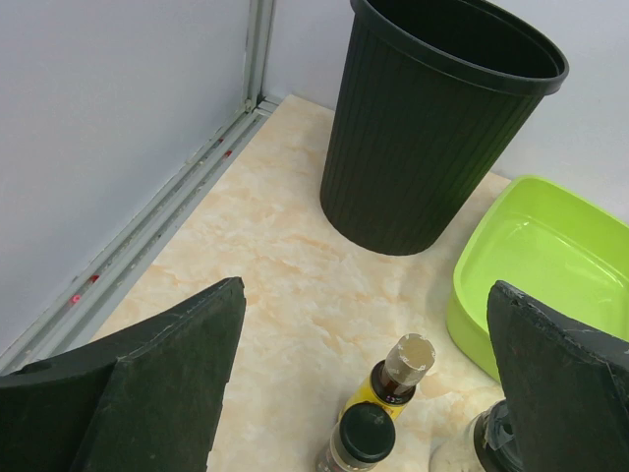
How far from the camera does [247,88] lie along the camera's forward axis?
77.2 centimetres

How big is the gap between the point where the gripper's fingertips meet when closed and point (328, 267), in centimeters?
37.2

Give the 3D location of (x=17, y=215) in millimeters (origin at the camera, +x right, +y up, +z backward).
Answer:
(-252, 17, -390)

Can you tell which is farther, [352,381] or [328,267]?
[328,267]

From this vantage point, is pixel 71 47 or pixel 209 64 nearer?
pixel 71 47

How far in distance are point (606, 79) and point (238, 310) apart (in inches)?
27.69

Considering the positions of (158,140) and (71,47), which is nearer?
(71,47)

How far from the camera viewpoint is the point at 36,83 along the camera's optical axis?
13.93 inches

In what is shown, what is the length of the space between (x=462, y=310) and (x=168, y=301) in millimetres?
299

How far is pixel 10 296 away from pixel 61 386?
1.411ft

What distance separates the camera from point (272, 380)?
0.411 m

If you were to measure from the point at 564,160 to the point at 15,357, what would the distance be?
80.8cm

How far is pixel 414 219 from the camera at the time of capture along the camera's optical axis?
0.502 meters

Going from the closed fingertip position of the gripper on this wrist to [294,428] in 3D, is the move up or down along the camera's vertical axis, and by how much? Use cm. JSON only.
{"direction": "down", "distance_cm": 15.3}

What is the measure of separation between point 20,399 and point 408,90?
0.382m

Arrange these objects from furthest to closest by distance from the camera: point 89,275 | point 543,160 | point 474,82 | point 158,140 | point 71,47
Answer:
point 543,160 → point 158,140 → point 89,275 → point 71,47 → point 474,82

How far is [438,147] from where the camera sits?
1.360 ft

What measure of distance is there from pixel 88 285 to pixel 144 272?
8.6 centimetres

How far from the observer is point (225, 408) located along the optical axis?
15.19 inches

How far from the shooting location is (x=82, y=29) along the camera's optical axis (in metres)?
0.375

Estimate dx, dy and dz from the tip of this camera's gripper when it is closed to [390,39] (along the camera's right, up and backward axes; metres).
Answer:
(0.050, 0.190, -0.216)

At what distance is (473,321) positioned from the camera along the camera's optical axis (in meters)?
0.410

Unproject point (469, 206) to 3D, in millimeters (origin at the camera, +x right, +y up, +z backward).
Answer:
(252, 49, -667)

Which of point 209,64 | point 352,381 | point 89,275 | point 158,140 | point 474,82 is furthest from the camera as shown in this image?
point 209,64

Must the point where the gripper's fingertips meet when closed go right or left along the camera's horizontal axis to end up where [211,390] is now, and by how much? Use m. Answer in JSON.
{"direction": "left", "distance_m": 0.045}

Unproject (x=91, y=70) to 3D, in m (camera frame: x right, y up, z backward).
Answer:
(-0.200, 0.150, -0.406)

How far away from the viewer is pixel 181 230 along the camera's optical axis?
0.512 metres
